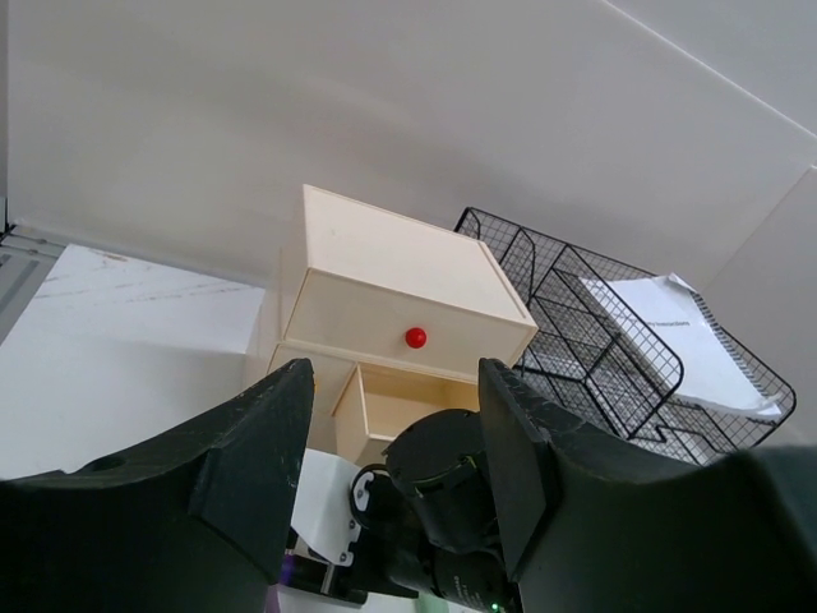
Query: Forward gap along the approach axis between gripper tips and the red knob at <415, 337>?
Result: ~18 centimeters
